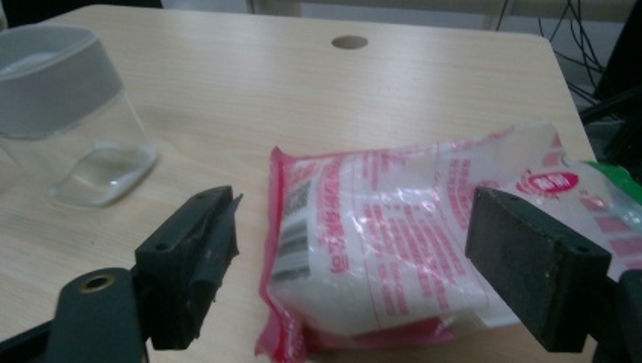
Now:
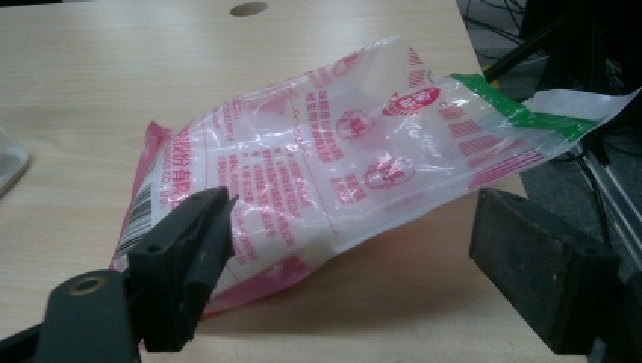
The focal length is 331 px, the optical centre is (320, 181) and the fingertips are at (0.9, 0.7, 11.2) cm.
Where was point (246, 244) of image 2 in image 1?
[399, 298]
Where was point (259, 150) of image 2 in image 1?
[400, 204]
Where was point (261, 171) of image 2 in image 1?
[406, 227]
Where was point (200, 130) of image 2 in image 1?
[349, 176]
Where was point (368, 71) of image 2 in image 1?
[509, 148]
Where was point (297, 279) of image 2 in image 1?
[438, 340]
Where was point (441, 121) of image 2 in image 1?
[585, 212]
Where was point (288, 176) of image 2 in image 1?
[435, 238]
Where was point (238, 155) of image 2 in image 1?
[381, 205]
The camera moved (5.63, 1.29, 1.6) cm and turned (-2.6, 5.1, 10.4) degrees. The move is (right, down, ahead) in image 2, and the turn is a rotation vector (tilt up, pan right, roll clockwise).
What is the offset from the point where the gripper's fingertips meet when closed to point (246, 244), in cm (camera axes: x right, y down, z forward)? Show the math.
Match in image 1: (399, 298)
Lens distortion: small
Without the rotation = (399, 298) rotated by (2.6, -5.1, -10.4) degrees = (385, 266)
Disparity in x = 385 − 246 = 139 px
Pixels from centre = 385 − 320 = 65 px
Depth = (focal length × move right − pixels from centre × move ahead) / disparity = (331 × 5.63 − 65 × 1.6) / 139 = (1863.53 − 104) / 139 = 1759.53 / 139 = 12.7 cm
Right of the camera = (x − centre x) × depth / focal length = (246 − 320) × 12.7 / 331 = -2.8 cm
Down from the camera = (y − centre y) × depth / focal length = (244 − 181) × 12.7 / 331 = 2.4 cm
Offset = (right, down, depth) − fingertips = (-2.8, 2.4, 12.7) − (0.9, 0.7, 11.2) = (-3.7, 1.7, 1.5) cm
Between the fingers? no
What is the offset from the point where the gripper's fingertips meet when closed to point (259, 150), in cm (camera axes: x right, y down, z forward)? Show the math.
Match in image 1: (400, 204)
Lens distortion: small
Without the rotation = (400, 204) rotated by (2.6, -5.1, -10.4) degrees = (371, 177)
Disparity in x = 371 − 259 = 112 px
Pixels from centre = 371 − 320 = 51 px
Depth = (focal length × move right − pixels from centre × move ahead) / disparity = (331 × 5.63 − 51 × 1.6) / 112 = (1863.53 − 81.6) / 112 = 1781.93 / 112 = 15.9 cm
Right of the camera = (x − centre x) × depth / focal length = (259 − 320) × 15.9 / 331 = -2.9 cm
Down from the camera = (y − centre y) × depth / focal length = (150 − 181) × 15.9 / 331 = -1.5 cm
Offset = (right, down, depth) − fingertips = (-2.9, -1.5, 15.9) − (0.9, 0.7, 11.2) = (-3.8, -2.2, 4.7) cm
Between the fingers? no
